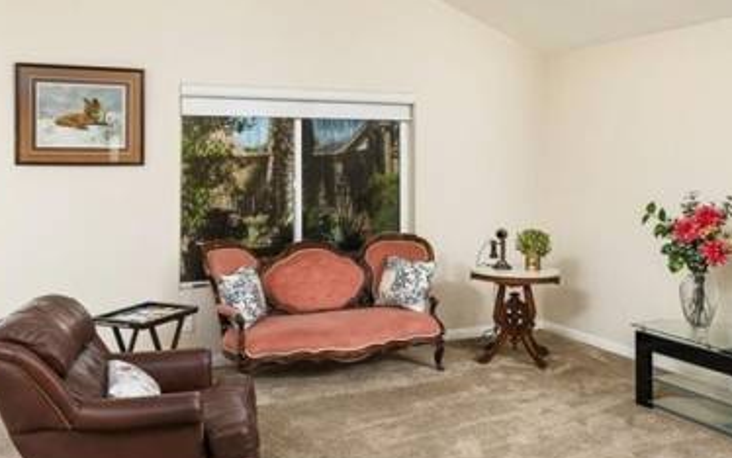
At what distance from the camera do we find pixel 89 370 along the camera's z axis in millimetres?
3367

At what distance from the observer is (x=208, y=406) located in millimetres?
3336

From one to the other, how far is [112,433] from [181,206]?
2657 millimetres

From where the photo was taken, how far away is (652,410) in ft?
15.2

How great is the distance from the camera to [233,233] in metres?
5.73

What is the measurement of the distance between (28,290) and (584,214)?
425 centimetres

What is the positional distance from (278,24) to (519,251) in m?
2.65

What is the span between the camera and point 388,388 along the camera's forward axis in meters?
5.04

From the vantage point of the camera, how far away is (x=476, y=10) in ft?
19.9

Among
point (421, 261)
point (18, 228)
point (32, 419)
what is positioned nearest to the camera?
point (32, 419)

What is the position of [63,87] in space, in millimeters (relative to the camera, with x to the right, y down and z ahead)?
(-2043, -963, 4927)

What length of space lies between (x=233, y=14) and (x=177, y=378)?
283 centimetres

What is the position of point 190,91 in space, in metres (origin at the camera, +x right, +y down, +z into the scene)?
(-1.28, -1.01, 5.33)

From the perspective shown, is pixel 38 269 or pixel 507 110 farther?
pixel 507 110

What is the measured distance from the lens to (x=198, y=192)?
554 cm

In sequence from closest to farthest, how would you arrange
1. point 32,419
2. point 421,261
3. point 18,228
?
1. point 32,419
2. point 18,228
3. point 421,261

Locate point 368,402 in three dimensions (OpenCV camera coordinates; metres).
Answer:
(0.01, 1.06, 4.76)

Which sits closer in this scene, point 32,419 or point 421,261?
point 32,419

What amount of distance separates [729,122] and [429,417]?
2753 millimetres

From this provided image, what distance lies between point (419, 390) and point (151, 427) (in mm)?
2351

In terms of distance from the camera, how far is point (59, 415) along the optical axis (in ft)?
9.53

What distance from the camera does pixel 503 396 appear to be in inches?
192
